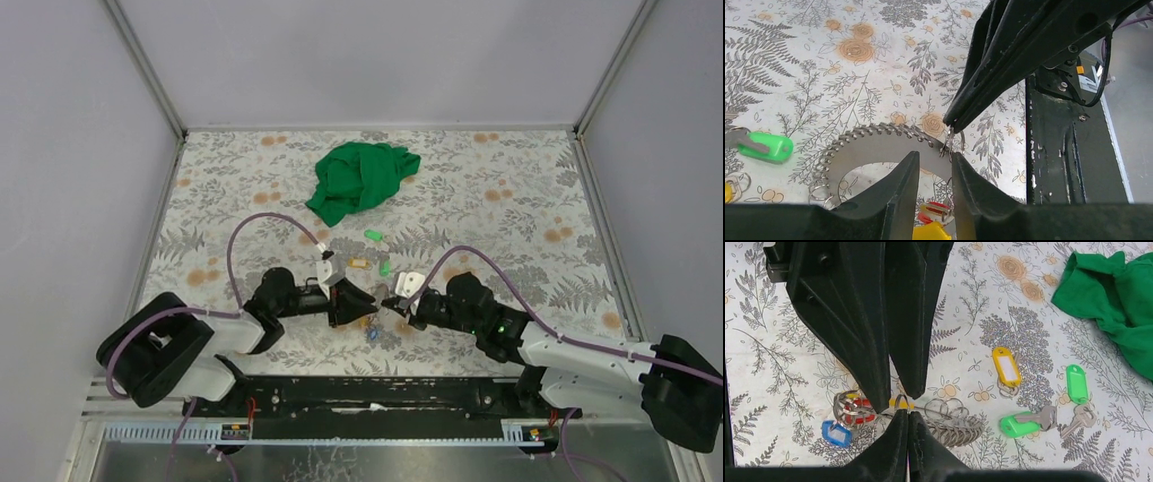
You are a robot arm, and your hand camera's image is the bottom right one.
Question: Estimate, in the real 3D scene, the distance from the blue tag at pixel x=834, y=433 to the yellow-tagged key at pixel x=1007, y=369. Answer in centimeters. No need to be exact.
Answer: 18

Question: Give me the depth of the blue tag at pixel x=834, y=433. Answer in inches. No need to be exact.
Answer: 10

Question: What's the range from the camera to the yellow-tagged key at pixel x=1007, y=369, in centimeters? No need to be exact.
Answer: 31

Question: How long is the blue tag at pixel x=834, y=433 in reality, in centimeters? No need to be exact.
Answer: 3

